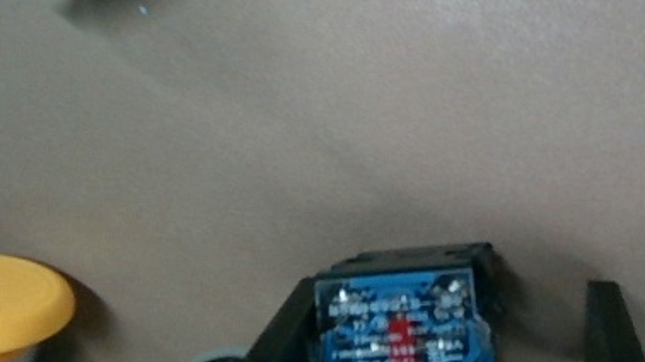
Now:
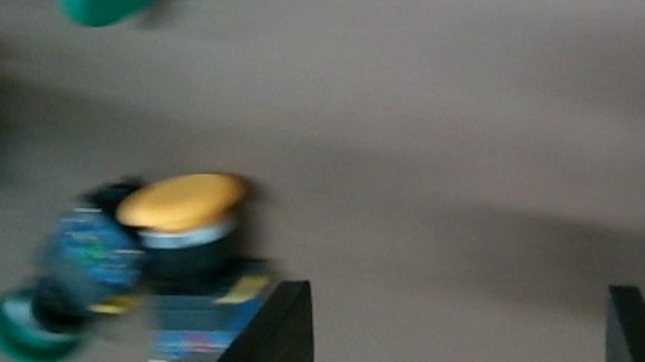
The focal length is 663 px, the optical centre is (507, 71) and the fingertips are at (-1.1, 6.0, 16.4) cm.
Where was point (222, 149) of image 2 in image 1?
[78, 228]
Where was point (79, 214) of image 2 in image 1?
out of view
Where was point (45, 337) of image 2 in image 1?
out of view
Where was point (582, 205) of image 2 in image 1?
out of view
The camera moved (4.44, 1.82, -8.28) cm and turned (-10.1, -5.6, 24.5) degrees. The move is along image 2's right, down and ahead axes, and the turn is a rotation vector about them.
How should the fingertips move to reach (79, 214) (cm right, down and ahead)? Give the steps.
Same point in image 1: out of view, so can't triangulate
Depth by eye ~ 25.8 cm
Right of the camera ~ -16.9 cm
Down from the camera ~ 5.6 cm
From the fingertips = (right, down, depth) - fingertips = (-16.9, 5.6, 25.8) - (-1.1, 6.0, 16.4) = (-15.8, -0.4, 9.4) cm
Between the fingers? no
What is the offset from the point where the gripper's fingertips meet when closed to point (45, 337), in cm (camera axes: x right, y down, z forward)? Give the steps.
Same point in image 1: out of view, so can't triangulate
Depth by eye ~ 26.9 cm
Right of the camera ~ -19.0 cm
Down from the camera ~ 11.0 cm
From the fingertips = (right, down, depth) - fingertips = (-19.0, 11.0, 26.9) - (-1.1, 6.0, 16.4) = (-17.9, 5.0, 10.5) cm
Between the fingers? no
